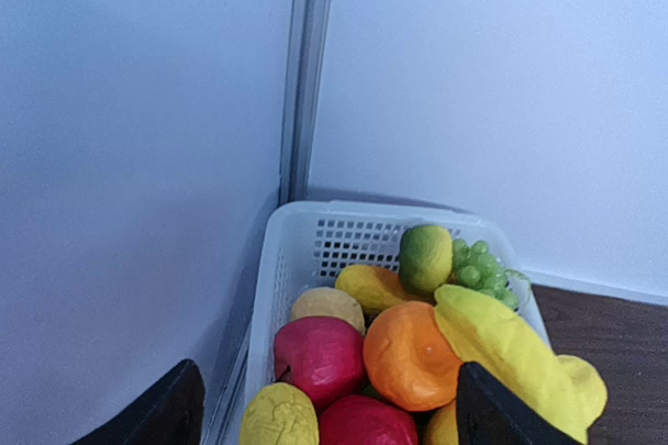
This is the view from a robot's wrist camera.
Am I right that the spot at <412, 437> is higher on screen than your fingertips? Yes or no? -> No.
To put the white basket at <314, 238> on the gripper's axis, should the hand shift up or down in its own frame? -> You'd move down.
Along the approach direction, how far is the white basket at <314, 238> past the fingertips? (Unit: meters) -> 0.275 m more.
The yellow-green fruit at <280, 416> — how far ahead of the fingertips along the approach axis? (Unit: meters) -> That'd be 0.055 m.
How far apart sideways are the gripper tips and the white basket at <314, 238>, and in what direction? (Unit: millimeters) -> About 16 mm left.
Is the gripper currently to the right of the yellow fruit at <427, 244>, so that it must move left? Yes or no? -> no
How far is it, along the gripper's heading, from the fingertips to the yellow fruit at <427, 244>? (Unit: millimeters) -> That'd be 228 mm.
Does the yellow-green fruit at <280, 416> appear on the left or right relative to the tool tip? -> Left, I think.
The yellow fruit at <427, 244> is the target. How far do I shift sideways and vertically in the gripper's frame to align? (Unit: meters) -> Move 0.094 m right and 0.099 m down.
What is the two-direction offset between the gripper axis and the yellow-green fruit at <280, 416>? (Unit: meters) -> Move 0.028 m left and 0.112 m down.
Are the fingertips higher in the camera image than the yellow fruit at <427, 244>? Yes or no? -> No.
